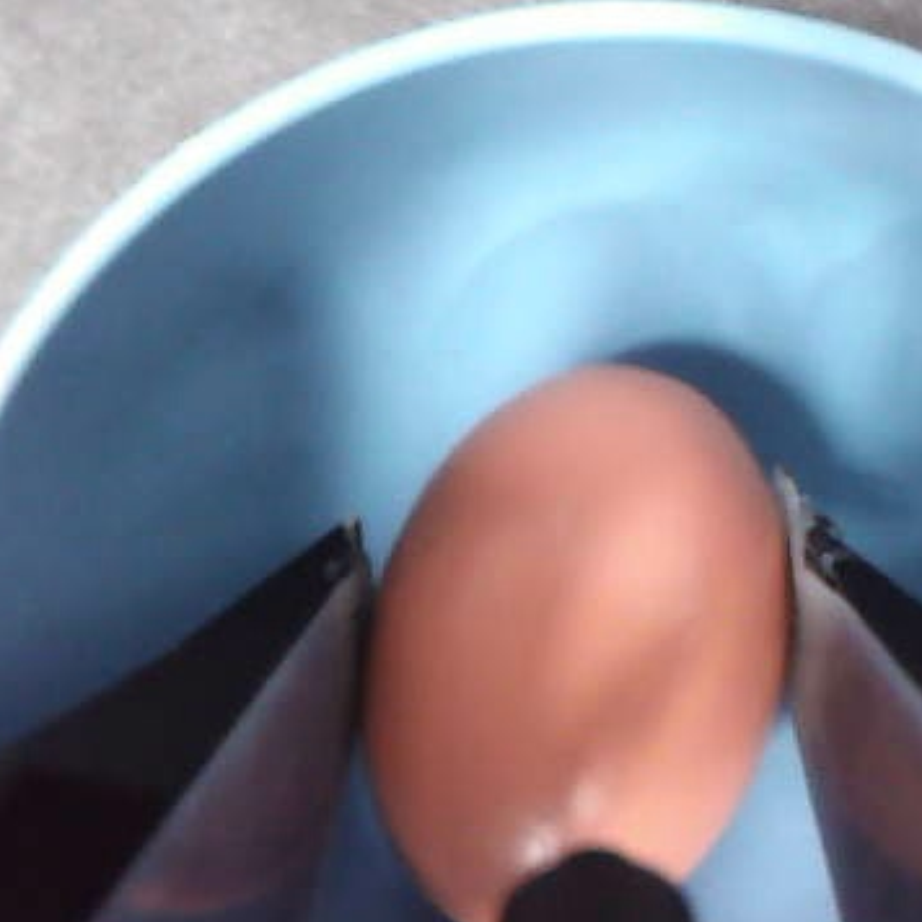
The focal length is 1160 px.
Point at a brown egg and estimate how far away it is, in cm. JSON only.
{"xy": [576, 666], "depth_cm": 10.3}
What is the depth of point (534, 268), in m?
0.133
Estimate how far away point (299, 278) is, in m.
0.122
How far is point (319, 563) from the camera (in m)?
0.115
